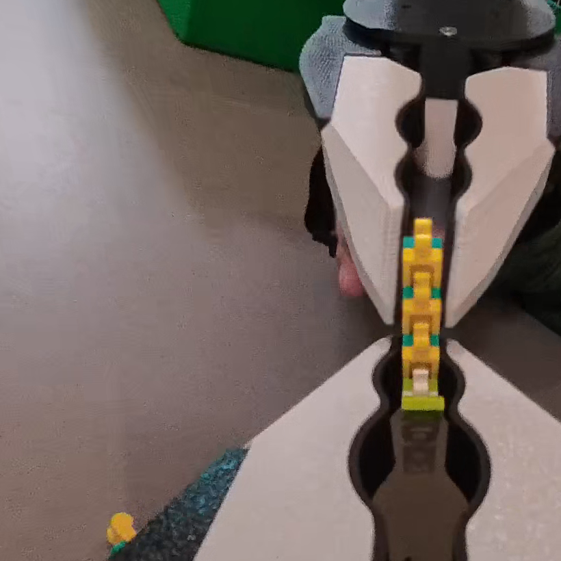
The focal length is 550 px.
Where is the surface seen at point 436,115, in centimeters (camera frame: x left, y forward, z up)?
(-5.9, 20.9, 5.8)

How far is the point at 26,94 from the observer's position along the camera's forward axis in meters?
0.273

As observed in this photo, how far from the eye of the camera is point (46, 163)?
24.8cm

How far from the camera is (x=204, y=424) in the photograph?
18.4 centimetres

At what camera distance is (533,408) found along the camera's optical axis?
9.5 cm

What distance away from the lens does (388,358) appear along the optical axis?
0.118 m

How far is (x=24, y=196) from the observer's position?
232 mm

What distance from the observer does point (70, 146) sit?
26.0 cm

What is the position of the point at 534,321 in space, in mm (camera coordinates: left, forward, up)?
(-151, 306, -23)

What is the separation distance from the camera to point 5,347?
0.183 meters

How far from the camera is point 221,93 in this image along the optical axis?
34.0cm
